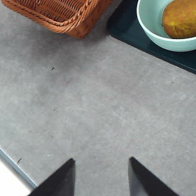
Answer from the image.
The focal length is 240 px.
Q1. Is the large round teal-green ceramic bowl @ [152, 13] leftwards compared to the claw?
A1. No.

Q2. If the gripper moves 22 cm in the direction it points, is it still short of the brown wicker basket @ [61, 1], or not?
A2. Yes.

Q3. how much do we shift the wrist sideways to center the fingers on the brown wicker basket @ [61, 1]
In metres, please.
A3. Left by 0.072 m.

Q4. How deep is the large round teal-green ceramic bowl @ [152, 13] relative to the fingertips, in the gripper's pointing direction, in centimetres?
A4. About 27.3 cm.

